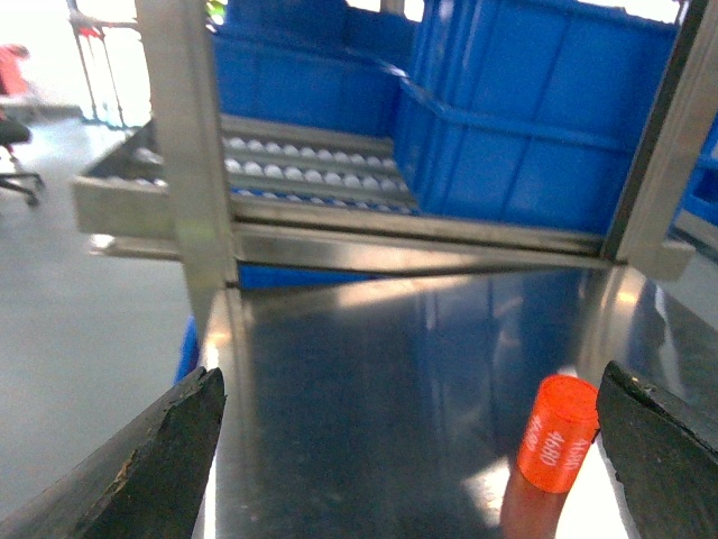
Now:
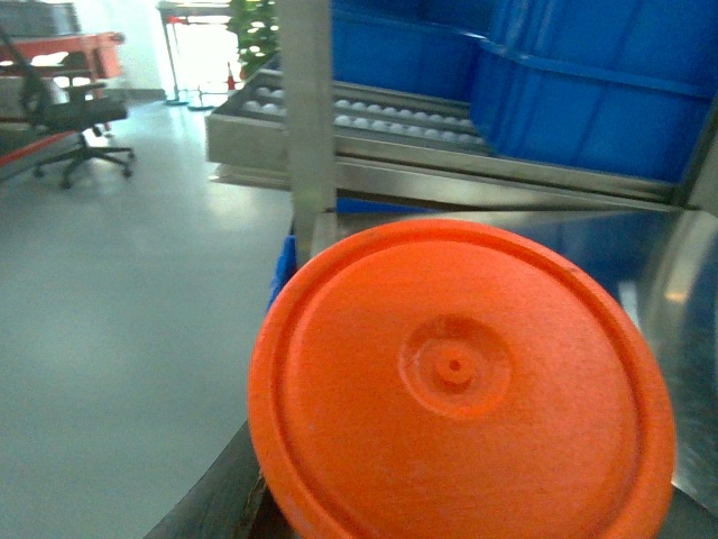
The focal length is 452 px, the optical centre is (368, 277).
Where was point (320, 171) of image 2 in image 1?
[215, 244]
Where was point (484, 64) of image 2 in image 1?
[405, 106]
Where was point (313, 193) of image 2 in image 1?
[209, 268]
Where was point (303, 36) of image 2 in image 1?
[179, 95]
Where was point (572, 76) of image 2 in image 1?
[494, 129]
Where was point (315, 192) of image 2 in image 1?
[212, 266]
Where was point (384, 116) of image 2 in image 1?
[299, 160]
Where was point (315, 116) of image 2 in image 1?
[203, 186]
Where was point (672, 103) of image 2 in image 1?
[595, 156]
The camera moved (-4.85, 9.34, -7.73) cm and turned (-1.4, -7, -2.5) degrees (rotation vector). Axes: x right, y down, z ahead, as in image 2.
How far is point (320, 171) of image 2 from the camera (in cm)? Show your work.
In image 1: (215, 244)
Lens distortion: small
Corrected for the turn = (215, 244) rotated by (1.4, 7, 2.5) degrees = (276, 229)
Shift in y = 229 − 171 = 58 px
Pixels from centre = 229 − 277 = -48 px
Depth = (focal length × move down − pixels from centre × move ahead) / shift = (452 × 9.34 − (-48) × (-7.73)) / 58 = (4221.68 − 371.04) / 58 = 3850.64 / 58 = 66.4 cm
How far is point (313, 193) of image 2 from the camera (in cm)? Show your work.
In image 1: (209, 268)
Lens distortion: small
Corrected for the turn = (209, 268) rotated by (1.4, 7, 2.5) degrees = (269, 252)
Shift in y = 252 − 193 = 59 px
Pixels from centre = 252 − 277 = -25 px
Depth = (focal length × move down − pixels from centre × move ahead) / shift = (452 × 9.34 − (-25) × (-7.73)) / 59 = (4221.68 − 193.25) / 59 = 4028.43 / 59 = 68.3 cm
